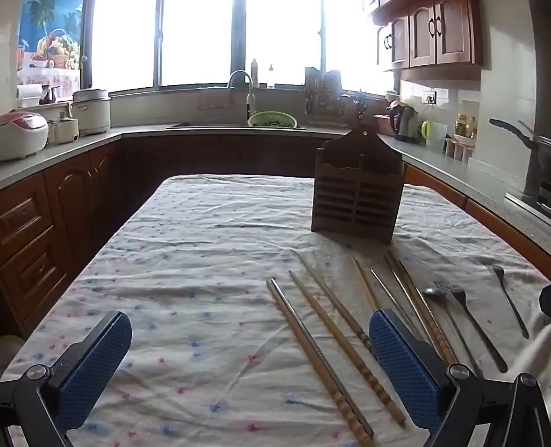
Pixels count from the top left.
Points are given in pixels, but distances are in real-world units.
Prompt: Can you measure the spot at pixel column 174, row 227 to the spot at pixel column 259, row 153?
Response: 1.18 m

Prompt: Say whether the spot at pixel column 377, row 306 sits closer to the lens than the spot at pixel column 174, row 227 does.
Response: Yes

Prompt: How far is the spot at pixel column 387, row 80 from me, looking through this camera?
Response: 2.09 m

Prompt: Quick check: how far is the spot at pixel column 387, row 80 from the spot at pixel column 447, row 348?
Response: 2.41 m

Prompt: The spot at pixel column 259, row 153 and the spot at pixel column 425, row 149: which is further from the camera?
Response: The spot at pixel column 259, row 153

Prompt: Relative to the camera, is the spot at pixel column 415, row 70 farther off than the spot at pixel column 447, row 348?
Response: Yes

